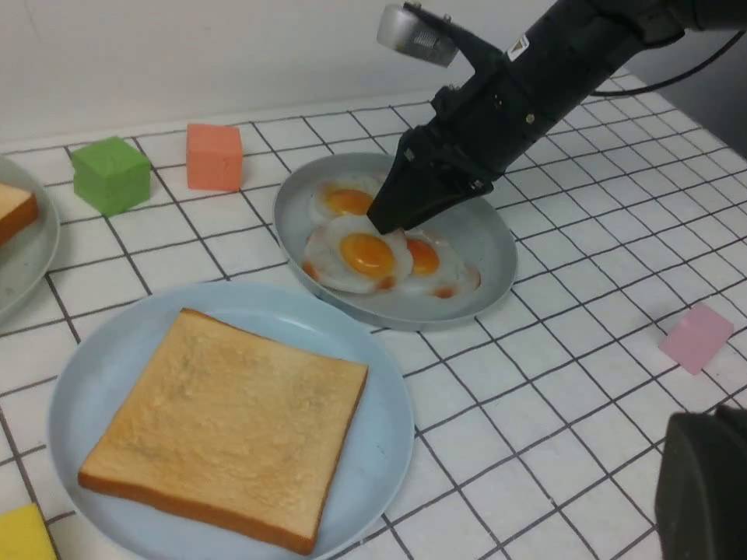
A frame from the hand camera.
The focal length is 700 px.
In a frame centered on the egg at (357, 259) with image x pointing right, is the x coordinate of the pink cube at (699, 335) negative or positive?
Positive
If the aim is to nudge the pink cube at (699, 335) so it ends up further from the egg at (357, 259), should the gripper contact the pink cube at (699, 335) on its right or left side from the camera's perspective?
Left
